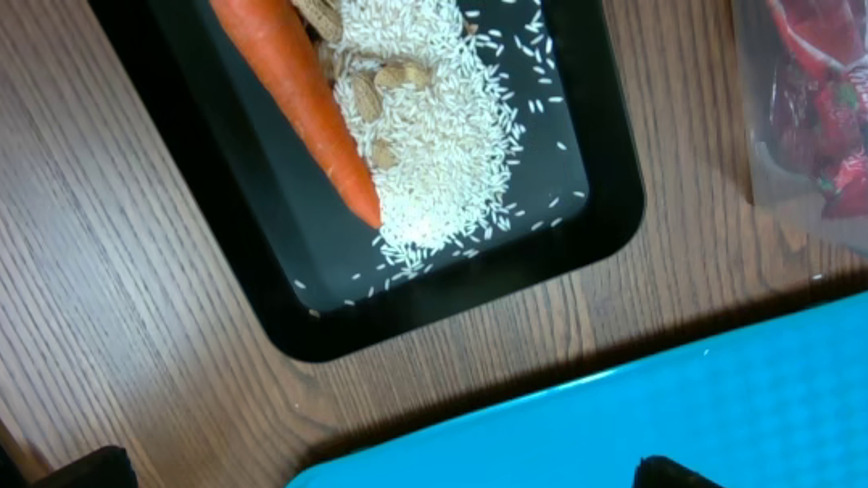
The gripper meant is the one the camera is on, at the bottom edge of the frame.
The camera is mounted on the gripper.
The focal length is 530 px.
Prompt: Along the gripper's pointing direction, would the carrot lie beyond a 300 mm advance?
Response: no

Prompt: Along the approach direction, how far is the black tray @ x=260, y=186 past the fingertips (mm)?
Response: ~192 mm

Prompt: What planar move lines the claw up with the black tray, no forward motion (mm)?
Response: left: 64 mm, up: 3 mm

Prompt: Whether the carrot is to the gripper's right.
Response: no

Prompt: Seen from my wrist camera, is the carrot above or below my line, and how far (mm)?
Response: up: 77 mm

